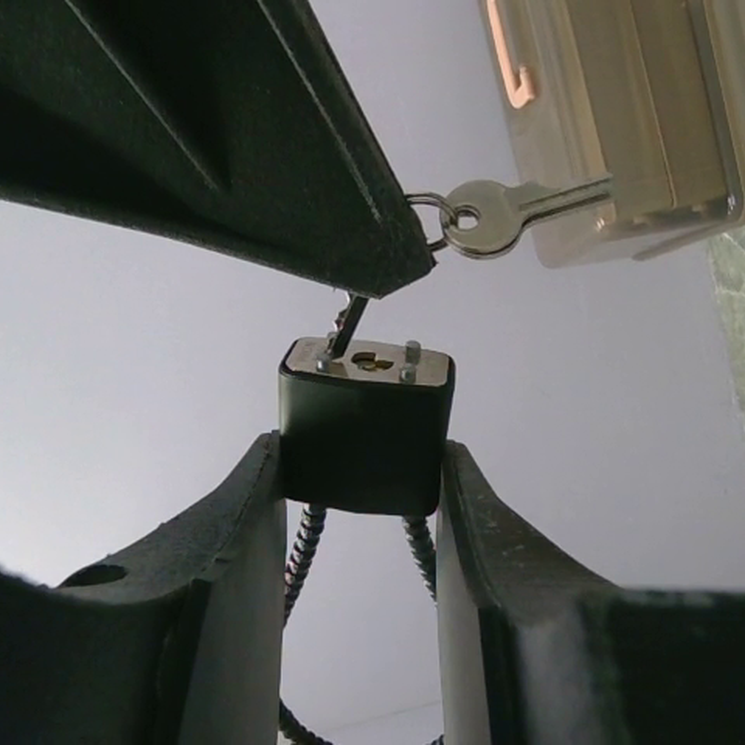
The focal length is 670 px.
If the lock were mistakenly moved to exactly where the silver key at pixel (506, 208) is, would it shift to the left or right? right
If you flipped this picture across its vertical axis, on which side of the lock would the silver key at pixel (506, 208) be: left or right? left
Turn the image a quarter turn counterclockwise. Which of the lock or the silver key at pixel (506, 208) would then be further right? the lock
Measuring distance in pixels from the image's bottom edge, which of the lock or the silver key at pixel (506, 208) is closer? the lock
